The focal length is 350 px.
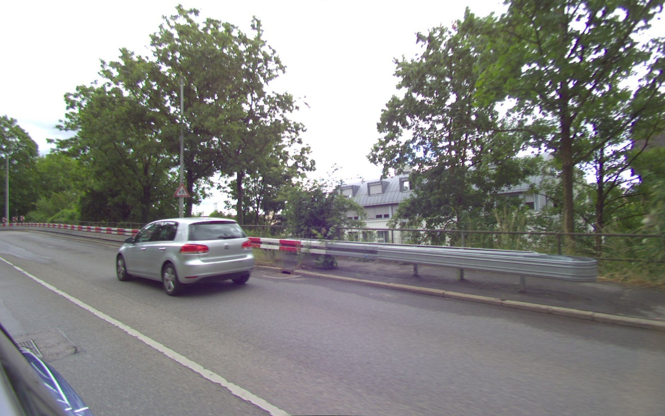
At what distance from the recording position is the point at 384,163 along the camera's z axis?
68.7ft

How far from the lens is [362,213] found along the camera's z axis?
12616 millimetres

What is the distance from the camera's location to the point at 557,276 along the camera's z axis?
5.50 meters

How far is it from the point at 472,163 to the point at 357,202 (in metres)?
8.70

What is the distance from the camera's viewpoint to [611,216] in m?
14.2

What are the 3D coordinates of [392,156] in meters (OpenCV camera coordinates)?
(3.40, -2.52, 17.92)

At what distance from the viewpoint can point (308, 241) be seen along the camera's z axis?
9.46 meters

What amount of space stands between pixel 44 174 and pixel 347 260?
2472 inches

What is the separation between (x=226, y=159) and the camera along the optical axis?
18394mm

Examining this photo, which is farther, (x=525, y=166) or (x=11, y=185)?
(x=11, y=185)

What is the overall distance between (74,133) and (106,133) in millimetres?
5997

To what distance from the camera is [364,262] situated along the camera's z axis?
978 cm

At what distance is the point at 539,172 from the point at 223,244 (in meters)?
18.4

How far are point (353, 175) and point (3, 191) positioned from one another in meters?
60.5

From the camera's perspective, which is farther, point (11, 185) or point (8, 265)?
point (11, 185)

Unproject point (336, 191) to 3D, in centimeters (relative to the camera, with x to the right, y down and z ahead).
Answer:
(29, -51, 1164)

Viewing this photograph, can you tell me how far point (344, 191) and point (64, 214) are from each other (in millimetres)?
37277

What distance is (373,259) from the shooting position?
26.2 feet

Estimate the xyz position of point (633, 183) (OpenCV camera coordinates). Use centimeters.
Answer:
(1419, -104, 1601)

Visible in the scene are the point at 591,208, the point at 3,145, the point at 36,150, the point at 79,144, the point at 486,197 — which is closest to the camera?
the point at 591,208

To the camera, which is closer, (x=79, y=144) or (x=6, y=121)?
(x=79, y=144)

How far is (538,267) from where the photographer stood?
5.69 m

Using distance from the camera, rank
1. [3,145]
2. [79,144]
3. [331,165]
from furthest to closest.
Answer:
[3,145]
[79,144]
[331,165]
